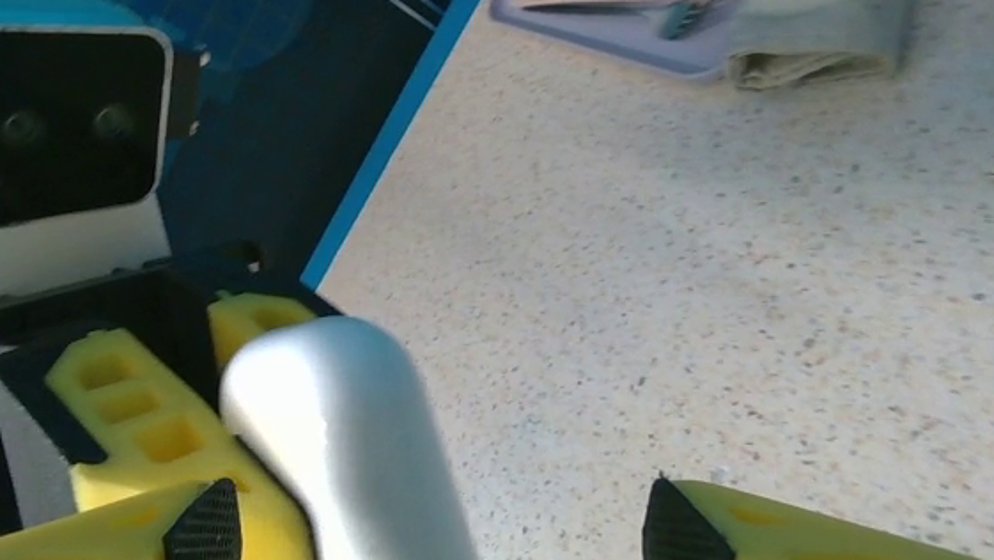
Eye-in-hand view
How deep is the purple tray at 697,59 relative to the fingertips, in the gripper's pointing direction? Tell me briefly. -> Something like 35.3 cm.
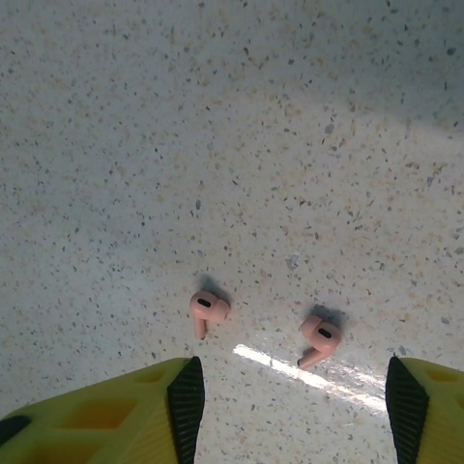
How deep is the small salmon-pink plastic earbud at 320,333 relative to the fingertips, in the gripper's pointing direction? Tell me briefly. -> Something like 8.3 cm.
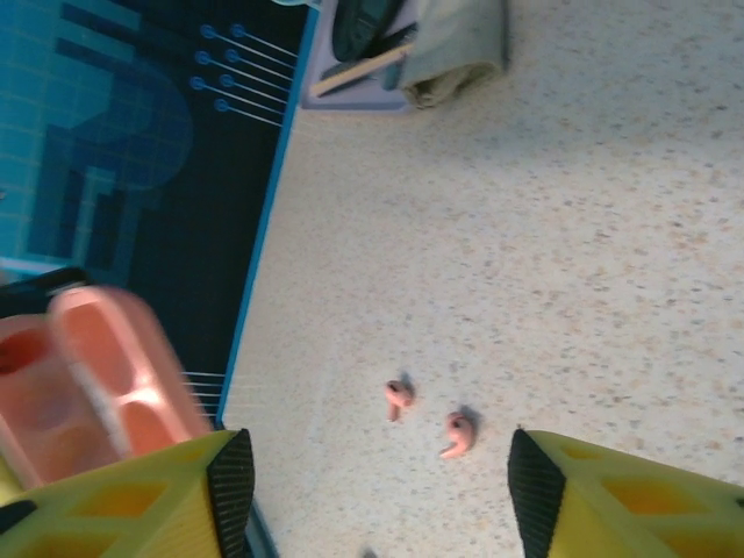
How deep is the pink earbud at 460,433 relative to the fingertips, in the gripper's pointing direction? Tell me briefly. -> Something like 13.6 cm.
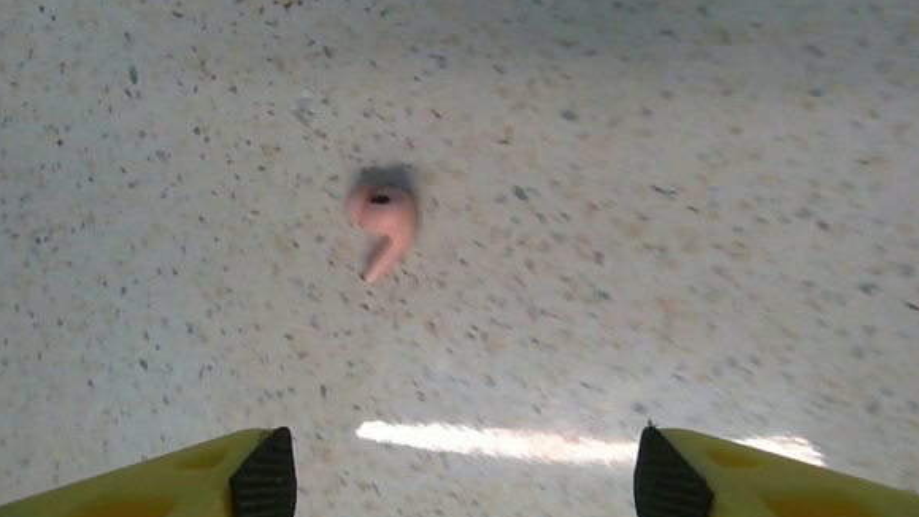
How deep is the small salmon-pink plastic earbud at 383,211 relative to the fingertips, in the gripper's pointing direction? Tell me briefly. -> Something like 9.5 cm.
